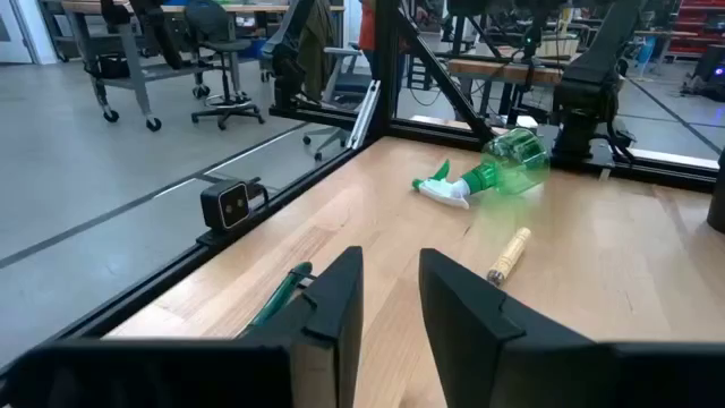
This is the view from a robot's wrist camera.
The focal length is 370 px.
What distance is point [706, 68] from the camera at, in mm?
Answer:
4941 mm
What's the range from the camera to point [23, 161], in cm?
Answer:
259.1 cm
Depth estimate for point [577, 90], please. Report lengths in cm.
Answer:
58.2 cm
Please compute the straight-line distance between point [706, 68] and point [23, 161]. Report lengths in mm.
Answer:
7602 mm
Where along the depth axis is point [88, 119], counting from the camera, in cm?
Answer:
354.2 cm
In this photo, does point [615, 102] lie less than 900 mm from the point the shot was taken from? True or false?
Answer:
true
